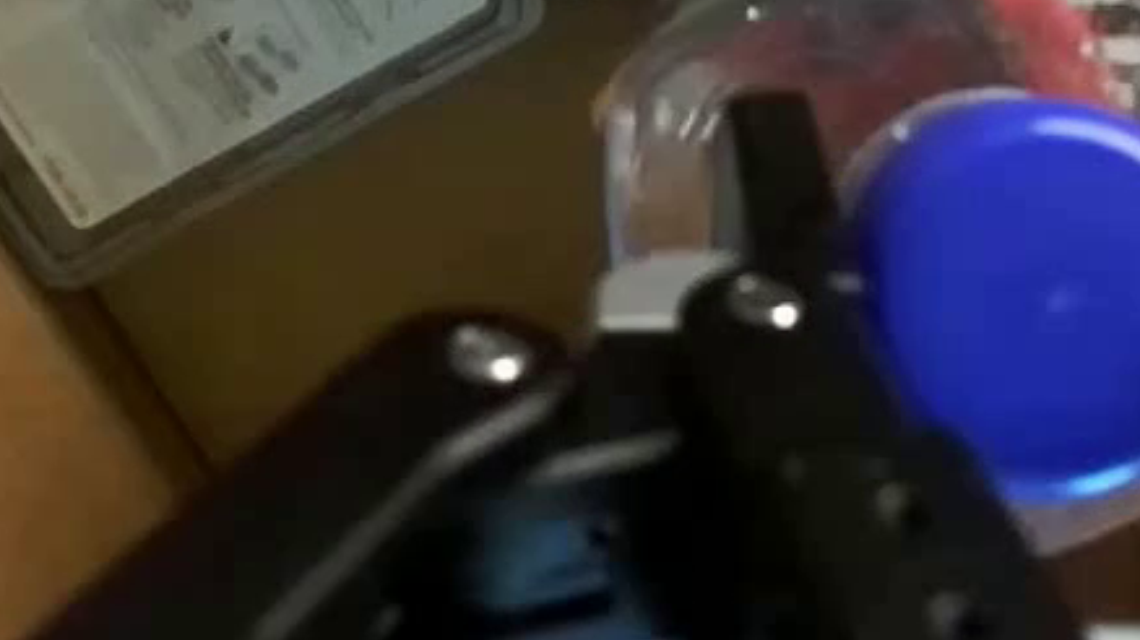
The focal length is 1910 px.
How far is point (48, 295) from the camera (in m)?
0.41
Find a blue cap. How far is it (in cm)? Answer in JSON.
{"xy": [1050, 232], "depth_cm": 14.6}
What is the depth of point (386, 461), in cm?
10.8
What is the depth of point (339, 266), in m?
0.43
